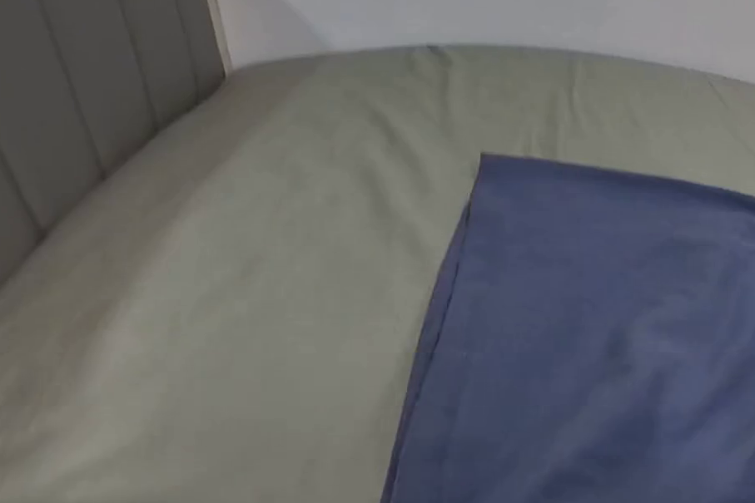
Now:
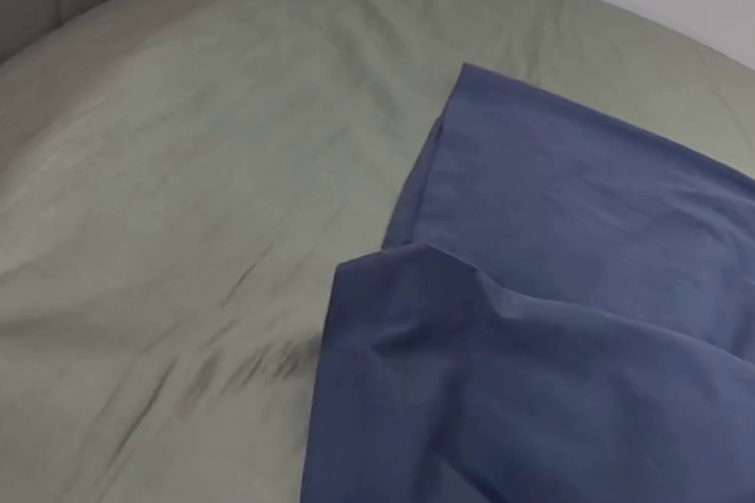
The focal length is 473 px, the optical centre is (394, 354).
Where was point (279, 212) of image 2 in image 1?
[335, 386]
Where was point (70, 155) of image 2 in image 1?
[142, 335]
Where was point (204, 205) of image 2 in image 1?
[270, 386]
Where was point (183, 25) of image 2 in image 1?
[220, 177]
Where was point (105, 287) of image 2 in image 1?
[197, 471]
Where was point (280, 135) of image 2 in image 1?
[326, 301]
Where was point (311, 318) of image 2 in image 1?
[372, 493]
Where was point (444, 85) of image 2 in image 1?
[468, 213]
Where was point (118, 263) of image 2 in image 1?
[204, 448]
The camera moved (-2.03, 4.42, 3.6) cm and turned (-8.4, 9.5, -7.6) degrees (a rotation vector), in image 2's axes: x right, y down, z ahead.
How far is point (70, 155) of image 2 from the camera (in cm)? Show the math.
Same point in image 1: (142, 335)
Lens distortion: too large to triangulate
Depth by eye ≈ 24.6 cm
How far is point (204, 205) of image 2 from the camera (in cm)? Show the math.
Same point in image 1: (270, 386)
Lens distortion: too large to triangulate
Depth by eye ≈ 22.8 cm
